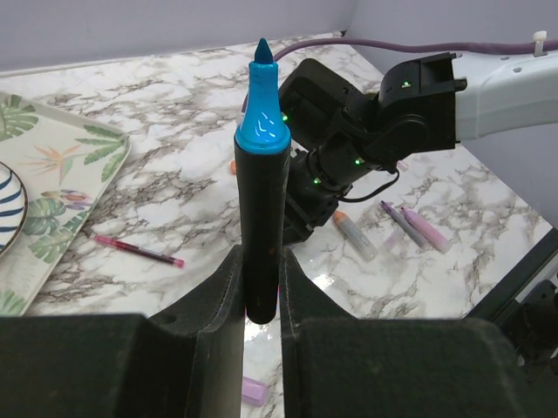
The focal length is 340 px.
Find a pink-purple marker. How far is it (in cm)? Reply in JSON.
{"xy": [440, 243], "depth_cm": 56.2}
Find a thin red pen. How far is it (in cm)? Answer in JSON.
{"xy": [105, 239], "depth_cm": 42.8}
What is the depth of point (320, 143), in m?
0.337
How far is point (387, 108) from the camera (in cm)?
28.6
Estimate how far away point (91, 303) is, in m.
0.388
